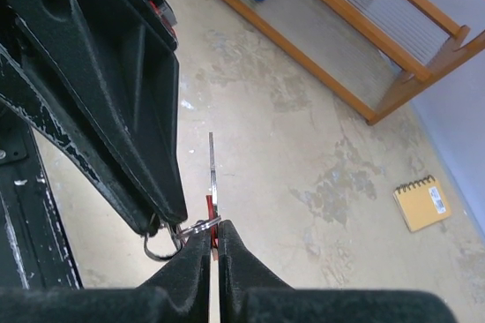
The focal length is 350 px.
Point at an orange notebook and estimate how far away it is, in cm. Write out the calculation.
Location: (421, 201)
Endpoints: (413, 182), (431, 223)
Size in pixels = √((431 - 413)² + (223 - 182)²) = 45 px
Real size ≈ 8.3 cm
Distance from the camera = focal length × real size / size in pixels = 350 × 8.3 / 45 = 64.6 cm
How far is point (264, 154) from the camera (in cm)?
61.3
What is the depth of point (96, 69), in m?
0.108
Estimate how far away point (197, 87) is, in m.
0.620
